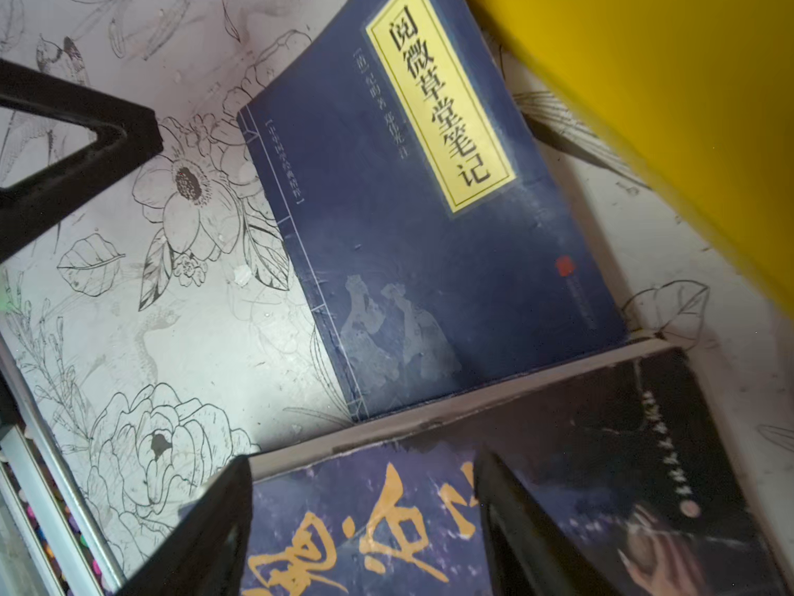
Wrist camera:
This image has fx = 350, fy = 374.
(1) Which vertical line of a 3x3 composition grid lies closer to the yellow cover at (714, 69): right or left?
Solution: right
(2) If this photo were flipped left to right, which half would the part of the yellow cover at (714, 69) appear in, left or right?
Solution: left
